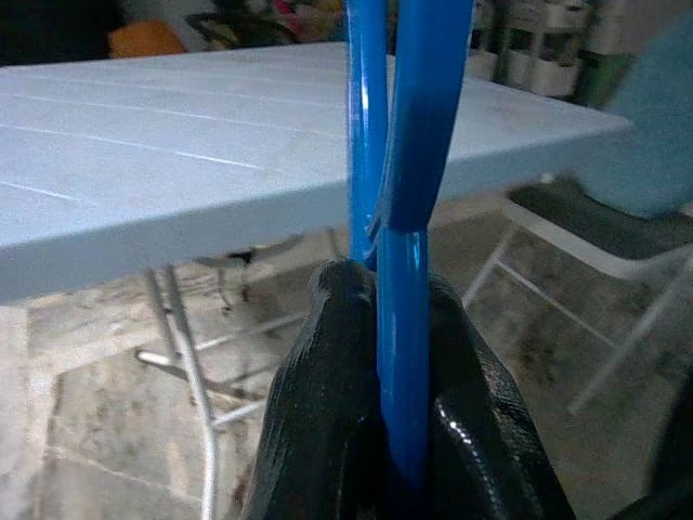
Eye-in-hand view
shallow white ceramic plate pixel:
no shallow white ceramic plate in this image
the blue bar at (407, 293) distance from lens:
0.060 metres
